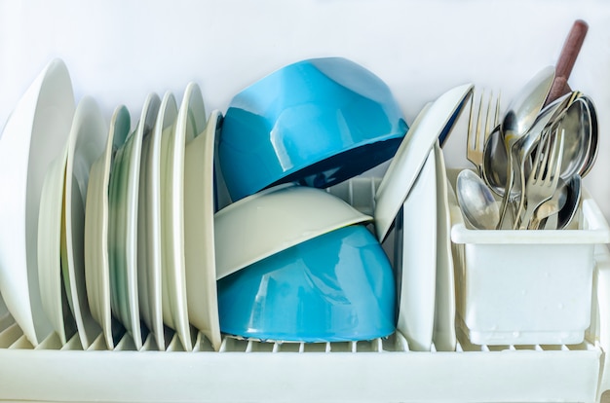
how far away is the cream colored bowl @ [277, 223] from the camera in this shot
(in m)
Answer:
Around 0.835 metres
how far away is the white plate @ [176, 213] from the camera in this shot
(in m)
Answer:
Around 0.787 metres
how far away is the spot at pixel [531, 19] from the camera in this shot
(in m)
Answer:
Around 0.989 metres
